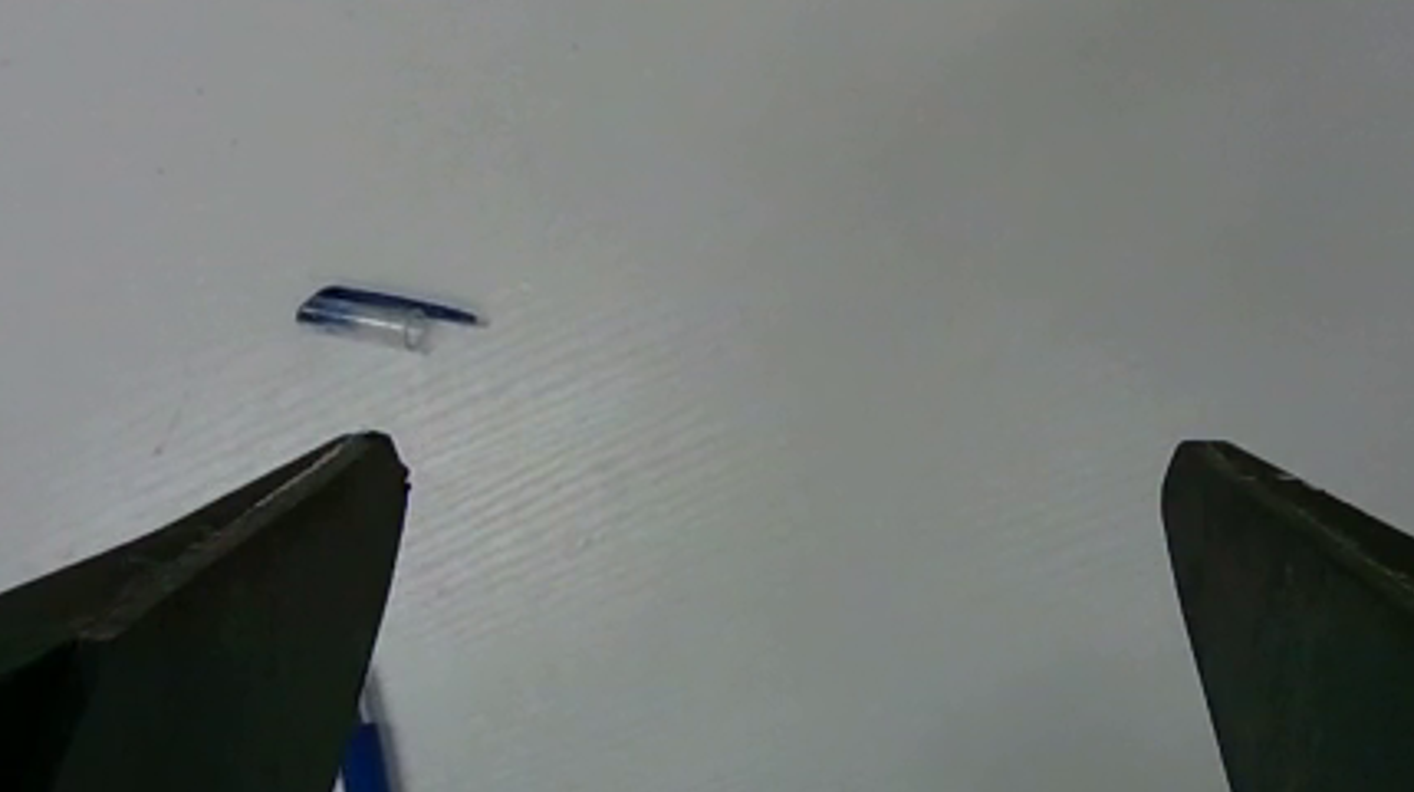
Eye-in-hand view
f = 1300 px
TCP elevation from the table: 6.8 in
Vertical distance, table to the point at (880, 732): 0.0 in
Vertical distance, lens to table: 12.6 in
